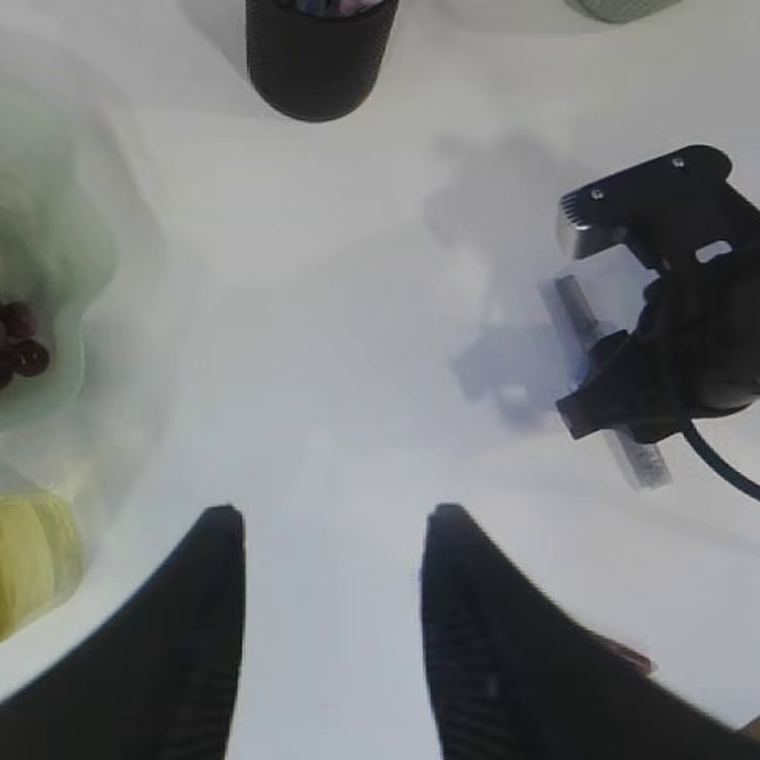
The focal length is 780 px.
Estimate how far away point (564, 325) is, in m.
0.459
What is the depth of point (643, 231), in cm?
31.9
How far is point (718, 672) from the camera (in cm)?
43.2
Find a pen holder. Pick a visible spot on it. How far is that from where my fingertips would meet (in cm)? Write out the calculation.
Where the fingertips would meet: at (335, 559), depth ≈ 12.0 cm
Pen holder: at (320, 56), depth ≈ 39.9 cm
Ahead = object depth - fingertip depth = 39.9 - 12.0 = 27.9 cm
Right of the fingertips ≈ -0.2 cm
Down from the fingertips ≈ -18.4 cm
Distance = √(ahead² + right² + down²) = √(27.9² + (-0.2)² + (-18.4)²) = 33.4 cm
